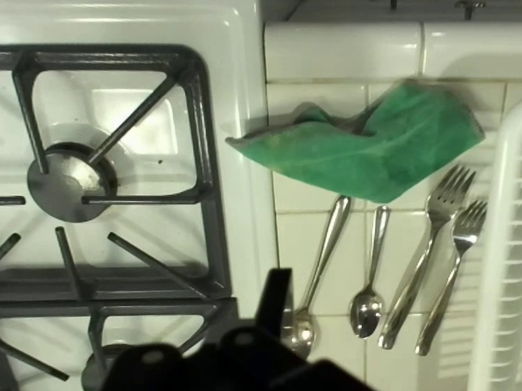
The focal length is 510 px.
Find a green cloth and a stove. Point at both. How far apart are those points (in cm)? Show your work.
Green cloth: at (367, 157), depth ≈ 39.5 cm
Stove: at (74, 84), depth ≈ 41.5 cm
Offset across the image ≈ 24.3 cm
Depth offset = 41.5 - 39.5 = 2.0 cm
Straight-line distance = √(offset across the image² + depth offset²) = √(24.3² + 2.0²) = 24.4 cm
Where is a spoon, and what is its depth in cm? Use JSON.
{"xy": [367, 305], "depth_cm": 48.8}
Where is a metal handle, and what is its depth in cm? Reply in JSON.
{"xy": [435, 317], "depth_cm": 50.3}
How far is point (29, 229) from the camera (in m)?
0.486
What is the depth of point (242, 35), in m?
0.383
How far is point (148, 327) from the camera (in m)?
0.547
